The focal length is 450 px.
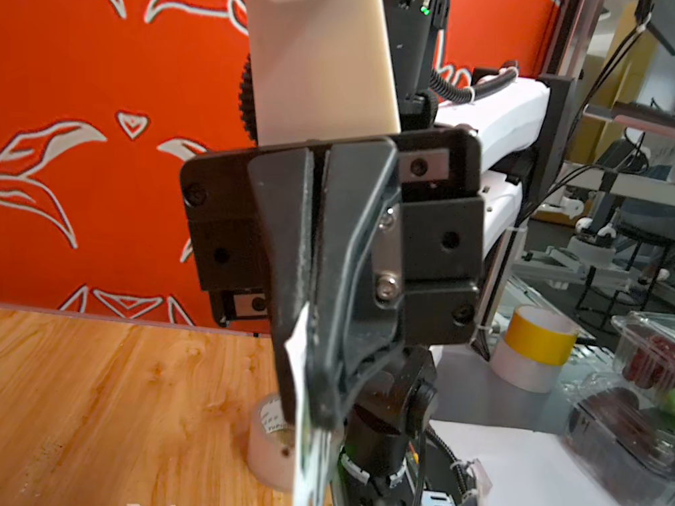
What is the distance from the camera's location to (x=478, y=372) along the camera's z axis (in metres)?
0.713

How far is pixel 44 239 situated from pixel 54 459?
1.266ft

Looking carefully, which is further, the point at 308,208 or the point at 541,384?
the point at 541,384

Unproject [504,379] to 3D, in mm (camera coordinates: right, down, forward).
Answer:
(249, 182, 705)

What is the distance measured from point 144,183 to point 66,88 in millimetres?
154

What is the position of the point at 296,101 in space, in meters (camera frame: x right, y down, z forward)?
(-0.015, -0.049, 0.156)

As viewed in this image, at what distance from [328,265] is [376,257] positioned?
2.8cm

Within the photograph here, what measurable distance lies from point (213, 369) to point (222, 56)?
402mm

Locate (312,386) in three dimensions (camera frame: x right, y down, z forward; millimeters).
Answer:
(-6, 27, 95)

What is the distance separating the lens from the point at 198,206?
16.7cm

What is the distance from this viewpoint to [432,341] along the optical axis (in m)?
0.166

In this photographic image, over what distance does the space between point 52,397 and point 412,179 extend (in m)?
0.481

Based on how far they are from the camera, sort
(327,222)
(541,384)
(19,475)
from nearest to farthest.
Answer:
(327,222) < (19,475) < (541,384)

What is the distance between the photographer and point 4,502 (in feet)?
1.106

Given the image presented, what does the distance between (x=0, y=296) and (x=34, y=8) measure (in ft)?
1.339

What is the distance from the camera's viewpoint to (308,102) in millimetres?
156

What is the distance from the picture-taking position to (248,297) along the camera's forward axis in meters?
0.183

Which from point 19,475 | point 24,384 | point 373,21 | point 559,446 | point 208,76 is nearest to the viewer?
point 373,21

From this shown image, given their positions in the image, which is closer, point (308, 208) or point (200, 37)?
point (308, 208)

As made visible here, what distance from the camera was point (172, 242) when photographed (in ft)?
2.272

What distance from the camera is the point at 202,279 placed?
17.9 centimetres

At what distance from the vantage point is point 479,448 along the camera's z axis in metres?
0.544

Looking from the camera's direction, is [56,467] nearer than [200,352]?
Yes
